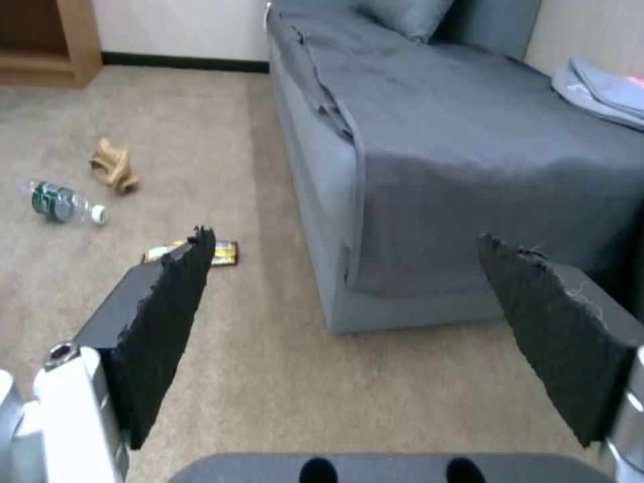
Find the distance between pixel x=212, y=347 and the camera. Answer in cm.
Depth: 59.6 cm.
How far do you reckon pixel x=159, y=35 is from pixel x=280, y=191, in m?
I get 1.131 m.
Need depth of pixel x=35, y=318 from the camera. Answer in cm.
Roughly 59.2 cm from the viewpoint.
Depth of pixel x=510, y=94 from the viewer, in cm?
76.1 cm or so.
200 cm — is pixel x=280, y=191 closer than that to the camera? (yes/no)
Yes.
